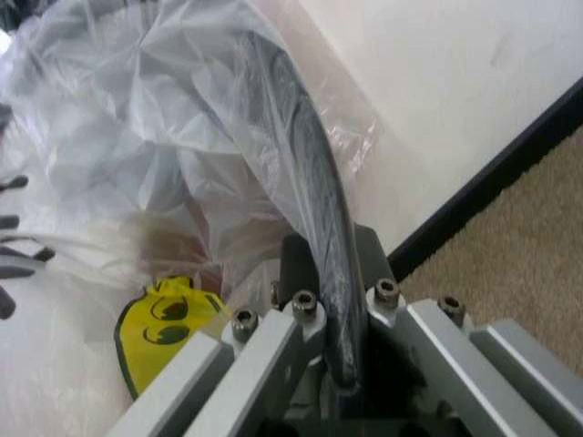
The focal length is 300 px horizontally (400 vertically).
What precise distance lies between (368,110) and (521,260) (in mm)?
248

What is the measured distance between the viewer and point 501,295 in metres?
0.375

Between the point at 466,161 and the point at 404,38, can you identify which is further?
the point at 466,161

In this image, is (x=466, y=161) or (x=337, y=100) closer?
(x=337, y=100)

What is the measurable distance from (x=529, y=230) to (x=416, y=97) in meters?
0.202

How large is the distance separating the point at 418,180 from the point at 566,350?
0.210 m

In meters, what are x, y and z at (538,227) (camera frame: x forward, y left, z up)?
(0.377, -0.323, -0.006)

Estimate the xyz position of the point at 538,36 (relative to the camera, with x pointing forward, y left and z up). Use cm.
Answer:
(34.2, -29.3, 16.2)

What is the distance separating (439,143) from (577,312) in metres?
0.202

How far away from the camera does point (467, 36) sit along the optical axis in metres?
0.334

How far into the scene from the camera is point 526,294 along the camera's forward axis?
14.02 inches

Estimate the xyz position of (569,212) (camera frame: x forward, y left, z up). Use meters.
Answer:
(0.359, -0.346, 0.008)

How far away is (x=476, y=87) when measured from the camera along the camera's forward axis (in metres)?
0.361

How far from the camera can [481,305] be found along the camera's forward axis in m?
0.388

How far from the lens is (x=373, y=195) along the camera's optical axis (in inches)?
16.27

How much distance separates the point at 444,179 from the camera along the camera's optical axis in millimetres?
414

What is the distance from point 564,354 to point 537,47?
0.263 meters

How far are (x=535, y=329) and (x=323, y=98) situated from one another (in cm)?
31.4

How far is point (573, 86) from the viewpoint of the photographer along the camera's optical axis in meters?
0.372

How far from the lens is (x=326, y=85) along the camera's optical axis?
1.075 ft
